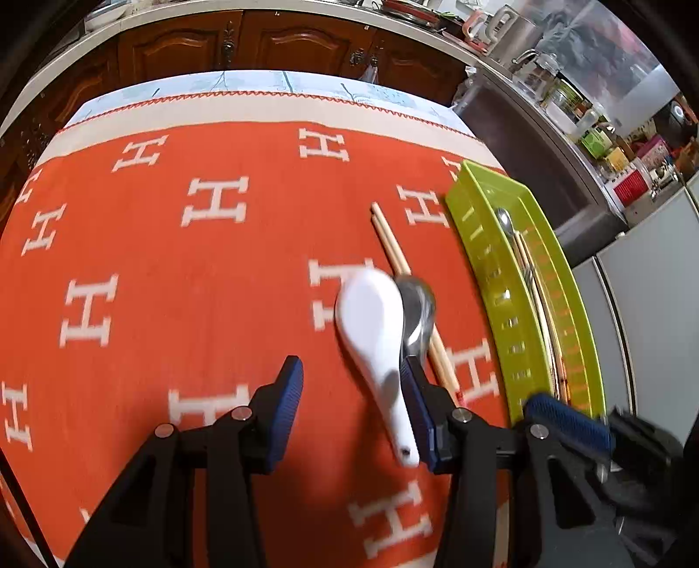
Question: Depth reading at point (247, 291)? Answer in a sentence.
Answer: The camera is 15.0 centimeters from point (247, 291).

Question: At what distance from the camera does point (329, 175) appear? Answer in a sentence.
Answer: The depth is 20.8 centimeters.

Question: Tell me the distance between the camera and point (166, 232). Tell me briefly.
Answer: Maybe 14.6 centimeters.

Question: Let me know the depth of point (230, 92). Tell me briefly.
Answer: Estimated at 22.5 centimeters.

